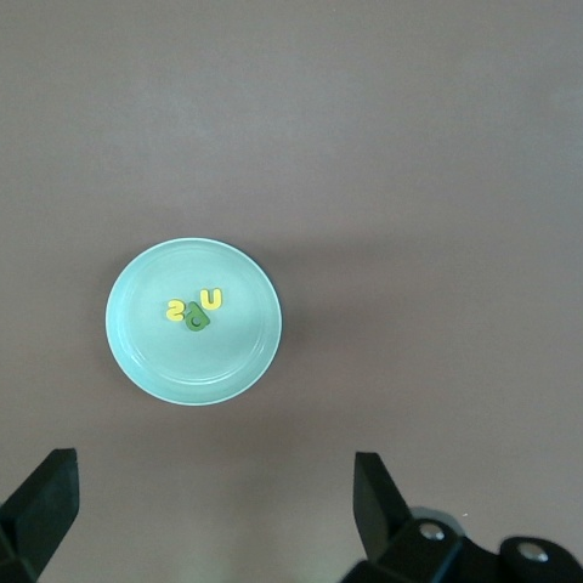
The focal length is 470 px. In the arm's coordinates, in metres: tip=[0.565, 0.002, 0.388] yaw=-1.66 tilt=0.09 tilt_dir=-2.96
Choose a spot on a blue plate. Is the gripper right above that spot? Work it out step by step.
Blue plate: at (193, 310)
Going straight down, the gripper lands at: (230, 277)
Gap right in the picture ≈ -0.045 m
Gap up in the picture ≈ -0.038 m
Picture right, in the arm's axes = (cos(yaw), sin(yaw)) = (cos(-1.66), sin(-1.66)) = (-0.089, -0.996)
Picture up, in the arm's axes = (-sin(yaw), cos(yaw)) = (0.996, -0.089)
Move = gap right · picture right + gap up · picture up = -0.045 · (-0.089, -0.996) + (-0.038) · (0.996, -0.089) = (-0.034, 0.048) m
New position = tip + move = (0.565, 0.002) + (-0.034, 0.048) = (0.531, 0.050) m
Distance to move = √((-0.034)² + 0.048²) = 0.059 m
Lined up (within 0.02 m)? 0.059 ≥ 0.02, so no
